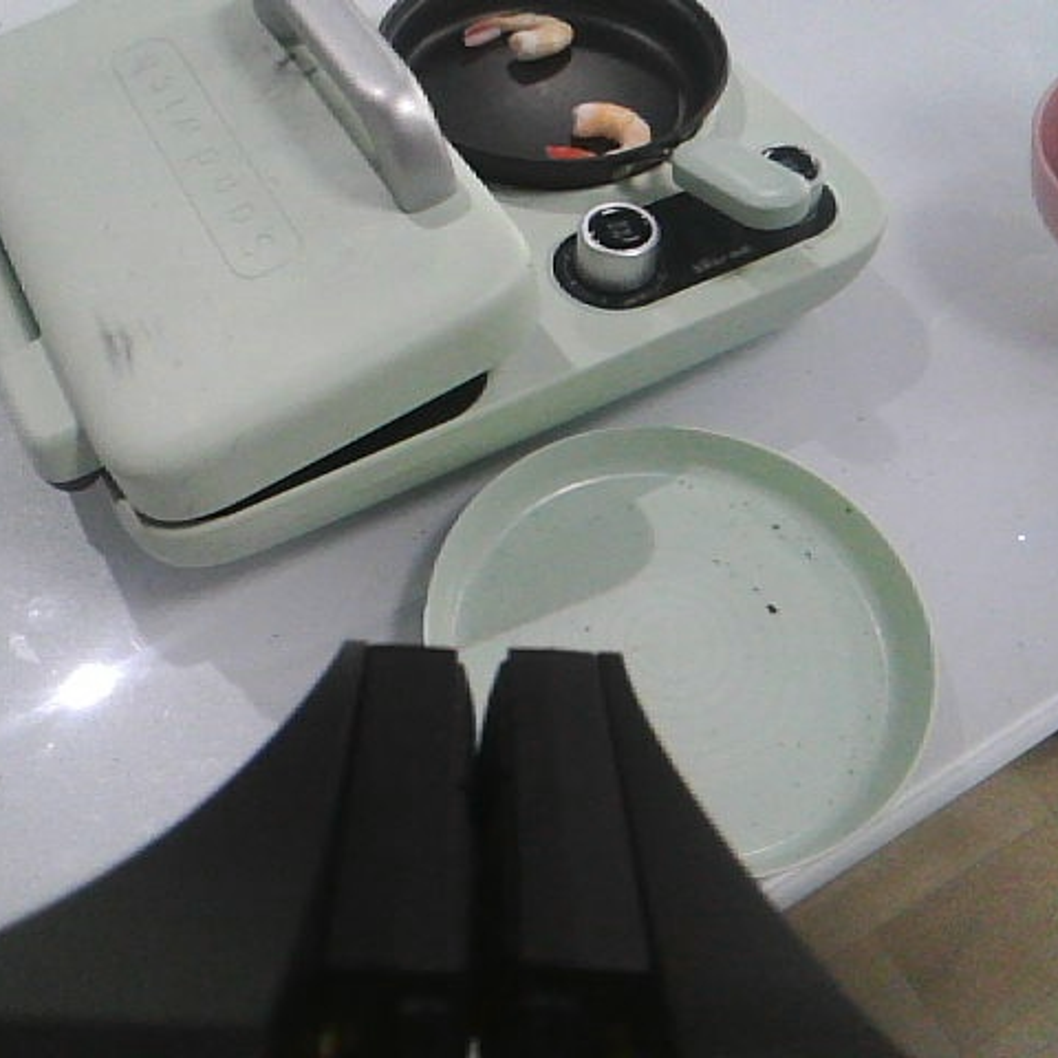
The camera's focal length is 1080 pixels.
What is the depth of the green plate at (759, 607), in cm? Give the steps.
Real size: about 18.3 cm
Edge pixels: (485, 487), (915, 756)
Apparent size = sqrt((915 - 485)^2 + (756 - 487)^2) = 507 px
Depth = focal length * real size / apparent size = 1080 * 18.3 / 507 = 39.0 cm
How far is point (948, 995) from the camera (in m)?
1.048
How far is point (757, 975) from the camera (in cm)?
7.0
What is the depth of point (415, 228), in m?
0.380
